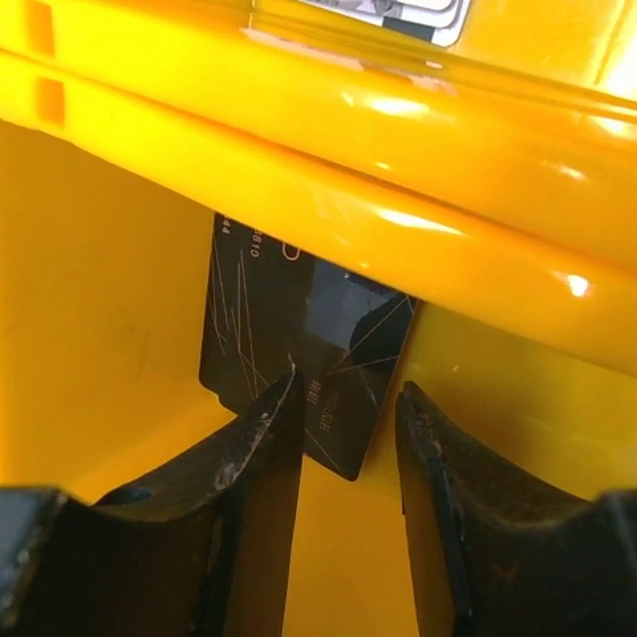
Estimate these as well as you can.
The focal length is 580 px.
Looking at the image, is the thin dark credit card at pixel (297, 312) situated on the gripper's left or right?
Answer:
left
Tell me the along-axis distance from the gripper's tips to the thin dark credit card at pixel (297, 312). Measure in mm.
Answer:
roughly 25 millimeters
